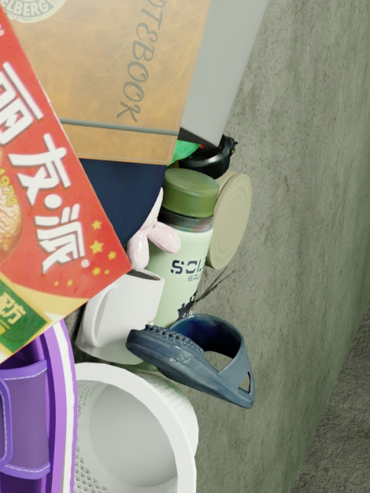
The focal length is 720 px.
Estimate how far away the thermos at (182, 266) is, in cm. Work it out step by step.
Opposite edges: (196, 171), (162, 326)
Actual span across the line of sight ≈ 18.3 cm
Span in pixels = √((196 − 162)² + (326 − 171)²) = 159 px
Distance from the camera = focal length × actual span / span in pixels = 720 × 18.3 / 159 = 82.9 cm
